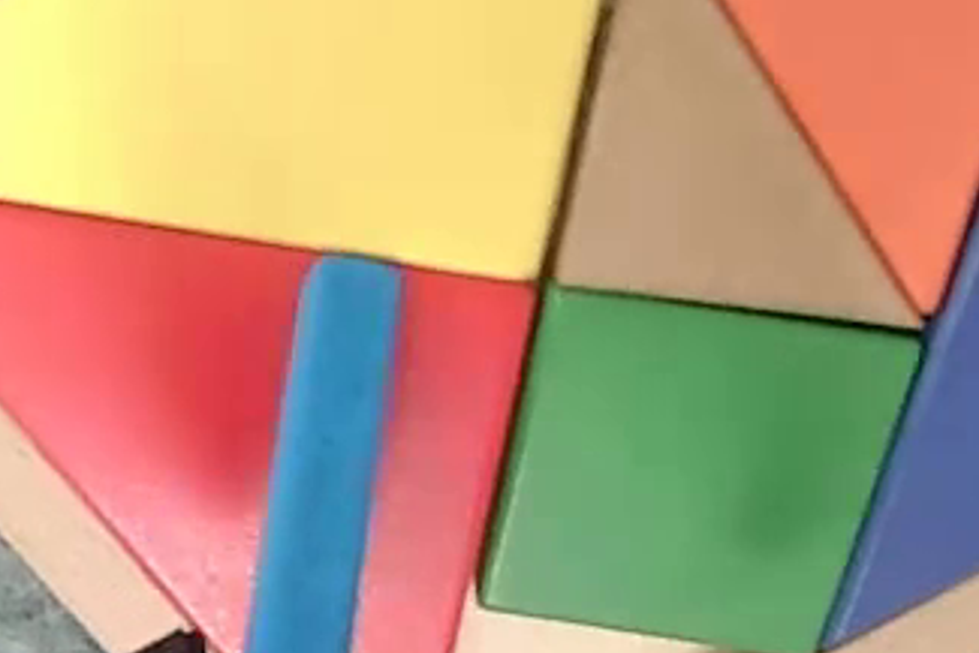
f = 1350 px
Q: If this image were rotated a full 360 degrees, on which side of the yellow triangle located at <314, 34> would the red triangle located at <128, 341> be, left or right?
A: left
Q: Trimming the picture strip by strip from its bottom, does the green square survive longer than the yellow triangle located at <314, 34>?
A: no
Q: If the picture were rotated 90 degrees clockwise, would the yellow triangle located at <314, 34> appear below or above the green square?
A: above
Q: If a robot used the green square's position as its estimate of where the red triangle located at <128, 341> is, which way would that estimate be off in the image, right or left?
A: right
